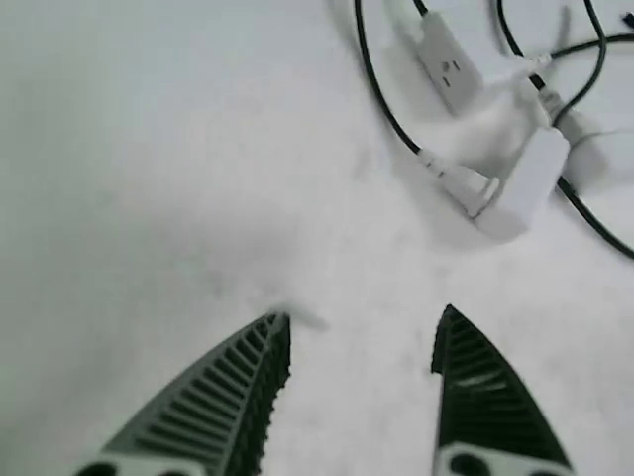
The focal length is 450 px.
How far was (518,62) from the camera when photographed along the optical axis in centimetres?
19.7

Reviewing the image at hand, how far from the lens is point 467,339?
111mm

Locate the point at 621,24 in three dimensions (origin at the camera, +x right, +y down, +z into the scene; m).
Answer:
(0.176, -0.117, 0.250)

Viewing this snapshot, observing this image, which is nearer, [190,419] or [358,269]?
[190,419]

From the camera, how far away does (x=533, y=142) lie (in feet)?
0.592

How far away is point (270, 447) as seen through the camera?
0.542 feet

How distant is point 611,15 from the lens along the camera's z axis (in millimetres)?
250

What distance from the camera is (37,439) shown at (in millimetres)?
152

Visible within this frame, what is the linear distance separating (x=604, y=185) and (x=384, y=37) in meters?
0.120

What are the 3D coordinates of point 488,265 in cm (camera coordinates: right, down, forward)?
(7.9, 1.4, 19.7)

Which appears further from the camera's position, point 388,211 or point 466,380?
point 388,211

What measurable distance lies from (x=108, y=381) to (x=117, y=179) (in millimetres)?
75

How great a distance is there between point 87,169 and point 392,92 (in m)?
0.136

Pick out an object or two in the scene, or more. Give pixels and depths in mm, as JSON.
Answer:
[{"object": "white plug block", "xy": [526, 183], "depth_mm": 176}]

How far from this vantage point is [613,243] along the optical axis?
0.208m

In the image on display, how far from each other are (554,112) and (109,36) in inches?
7.88

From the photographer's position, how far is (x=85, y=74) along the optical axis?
0.184 metres

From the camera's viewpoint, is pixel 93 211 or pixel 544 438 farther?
pixel 93 211
